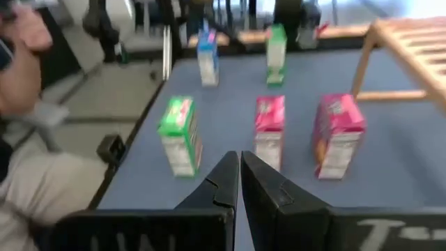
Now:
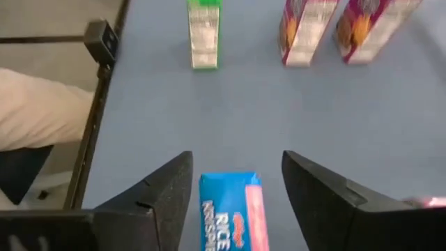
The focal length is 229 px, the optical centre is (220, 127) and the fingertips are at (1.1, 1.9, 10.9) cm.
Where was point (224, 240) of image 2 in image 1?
out of view
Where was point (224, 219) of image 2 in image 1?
out of view
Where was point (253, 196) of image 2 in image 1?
out of view
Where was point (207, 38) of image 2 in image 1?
[180, 156]
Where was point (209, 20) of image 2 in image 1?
[178, 144]
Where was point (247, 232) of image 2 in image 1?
out of view
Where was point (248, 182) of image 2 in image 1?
out of view
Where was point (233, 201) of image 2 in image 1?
out of view
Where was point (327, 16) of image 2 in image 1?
[277, 143]
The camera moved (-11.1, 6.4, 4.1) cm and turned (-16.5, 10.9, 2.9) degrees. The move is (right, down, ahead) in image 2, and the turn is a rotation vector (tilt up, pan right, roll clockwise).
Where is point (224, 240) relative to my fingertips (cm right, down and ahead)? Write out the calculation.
In image 1: out of view, so can't triangulate
Depth by eye: about 12.3 cm
Right of the camera = (x - centre x) * depth / focal length = (224 - 220) * 12.3 / 229 = 0.2 cm
Down from the camera = (y - centre y) * depth / focal length = (240 - 127) * 12.3 / 229 = 6.1 cm
From the fingertips = (right, down, depth) - fingertips = (0.2, 6.1, 12.3) - (1.1, 1.9, 10.9) = (-0.9, 4.2, 1.4) cm
Would the fingertips close on that exact spot? no
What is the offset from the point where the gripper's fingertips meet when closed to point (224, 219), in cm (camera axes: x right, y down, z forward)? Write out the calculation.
In image 1: out of view, so can't triangulate
Depth by eye: about 12.8 cm
Right of the camera = (x - centre x) * depth / focal length = (224 - 220) * 12.8 / 229 = 0.2 cm
Down from the camera = (y - centre y) * depth / focal length = (219 - 127) * 12.8 / 229 = 5.1 cm
From the fingertips = (right, down, depth) - fingertips = (0.2, 5.1, 12.8) - (1.1, 1.9, 10.9) = (-0.9, 3.2, 1.9) cm
Would the fingertips close on that exact spot? no
